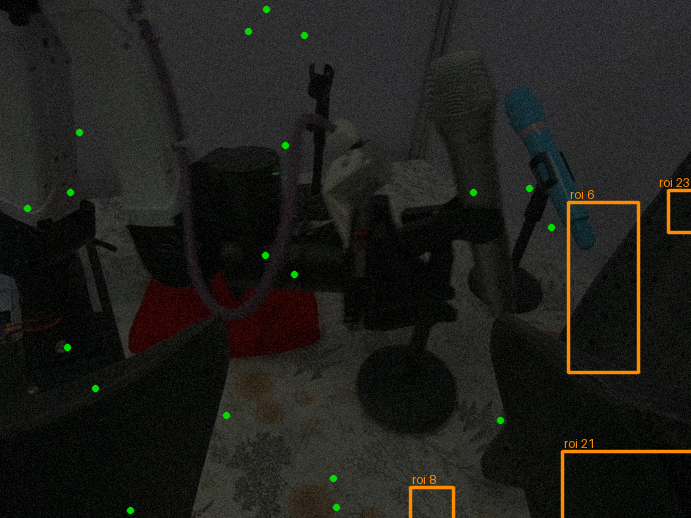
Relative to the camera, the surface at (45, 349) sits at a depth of 20 inches.
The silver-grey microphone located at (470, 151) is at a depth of 13 inches.
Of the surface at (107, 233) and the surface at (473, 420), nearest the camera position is the surface at (473, 420).
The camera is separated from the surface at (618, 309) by 12 inches.
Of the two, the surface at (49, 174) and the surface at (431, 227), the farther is the surface at (49, 174).
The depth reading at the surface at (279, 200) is 15 inches.
